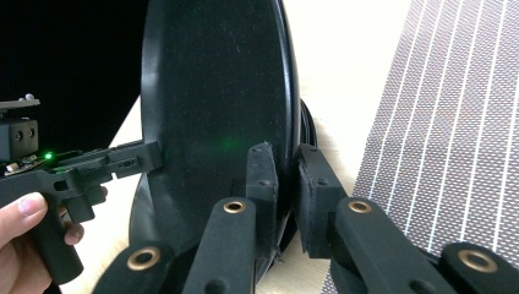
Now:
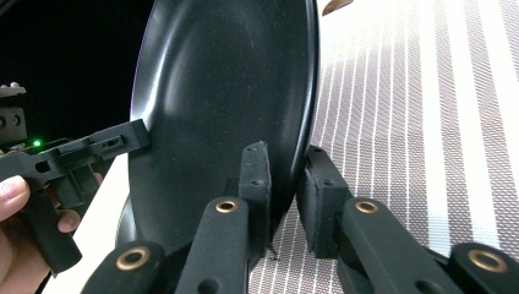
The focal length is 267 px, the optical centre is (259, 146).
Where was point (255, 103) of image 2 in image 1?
moved
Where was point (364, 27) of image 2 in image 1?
out of view
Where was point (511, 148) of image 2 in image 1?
out of view
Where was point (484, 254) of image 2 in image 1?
on the gripper
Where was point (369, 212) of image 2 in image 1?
on the gripper
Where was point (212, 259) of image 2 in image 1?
on the gripper
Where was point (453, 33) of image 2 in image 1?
out of view
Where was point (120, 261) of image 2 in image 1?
on the gripper
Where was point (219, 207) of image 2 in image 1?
on the gripper
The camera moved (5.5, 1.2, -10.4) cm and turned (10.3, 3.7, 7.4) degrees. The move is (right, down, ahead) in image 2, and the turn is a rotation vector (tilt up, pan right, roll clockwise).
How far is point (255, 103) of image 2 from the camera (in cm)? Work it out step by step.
Same point in image 1: it moved, so can't triangulate
Depth ≈ 14.7 cm
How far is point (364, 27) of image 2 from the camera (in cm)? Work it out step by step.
Same point in image 1: out of view, so can't triangulate
Depth ≈ 31.3 cm
